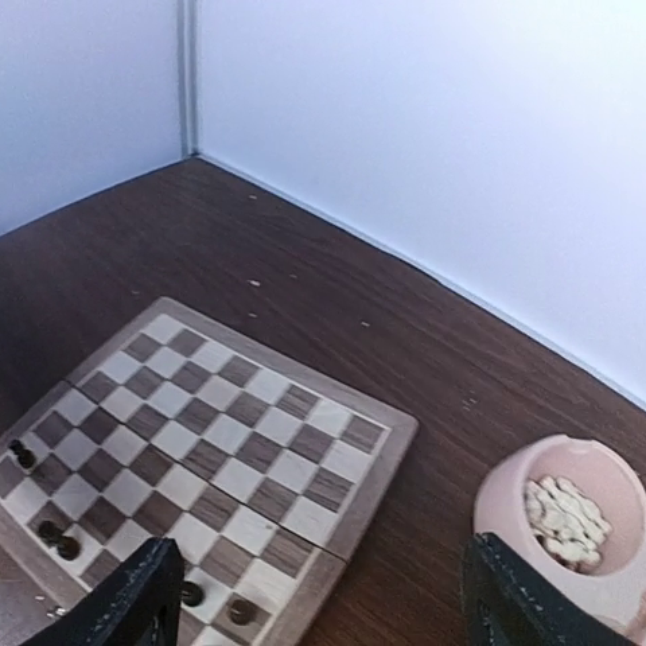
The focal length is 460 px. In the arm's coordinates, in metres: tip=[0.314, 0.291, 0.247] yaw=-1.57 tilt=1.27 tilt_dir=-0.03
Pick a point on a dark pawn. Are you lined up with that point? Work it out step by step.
Dark pawn: at (49, 532)
Spot straight below the gripper: below the image
Gap right in the image: about -0.169 m
Gap up in the image: about 0.061 m
Image right, in the arm's axes = (cos(yaw), sin(yaw)) = (cos(-1.57), sin(-1.57)) = (0.001, -1.000)
Image up, in the arm's axes = (-sin(yaw), cos(yaw)) = (1.000, 0.001)
Move = gap right * image right + gap up * image up = -0.169 * (0.001, -1.000) + 0.061 * (1.000, 0.001) = (0.061, 0.169) m
Goal = tip + move = (0.314, 0.291) + (0.061, 0.169) = (0.375, 0.460) m
Length of the move = sqrt(0.061^2 + 0.169^2) = 0.180 m
Lined up (within 0.02 m)? 0.180 >= 0.02, so no
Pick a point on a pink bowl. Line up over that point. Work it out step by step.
Pink bowl: at (629, 592)
Spot straight below the gripper: below the image
Gap right in the image: about 0.244 m
Gap up in the image: about 0.015 m
Image right, in the arm's axes = (cos(yaw), sin(yaw)) = (cos(-1.57), sin(-1.57)) = (0.001, -1.000)
Image up, in the arm's axes = (-sin(yaw), cos(yaw)) = (1.000, 0.001)
Move = gap right * image right + gap up * image up = 0.244 * (0.001, -1.000) + 0.015 * (1.000, 0.001) = (0.015, -0.244) m
Goal = tip + move = (0.314, 0.291) + (0.015, -0.244) = (0.329, 0.047) m
Length of the move = sqrt(0.015^2 + (-0.244)^2) = 0.244 m
Lined up already (within 0.02 m)? 0.244 >= 0.02, so no
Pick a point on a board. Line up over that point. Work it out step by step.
Board: at (193, 436)
Spot straight below the gripper: below the image
Gap right in the image: about -0.084 m
Gap up in the image: about 0.168 m
Image right, in the arm's axes = (cos(yaw), sin(yaw)) = (cos(-1.57), sin(-1.57)) = (0.001, -1.000)
Image up, in the arm's axes = (-sin(yaw), cos(yaw)) = (1.000, 0.001)
Move = gap right * image right + gap up * image up = -0.084 * (0.001, -1.000) + 0.168 * (1.000, 0.001) = (0.168, 0.084) m
Goal = tip + move = (0.314, 0.291) + (0.168, 0.084) = (0.482, 0.375) m
Length of the move = sqrt(0.168^2 + 0.084^2) = 0.188 m
Lined up already (within 0.02 m)? 0.188 >= 0.02, so no
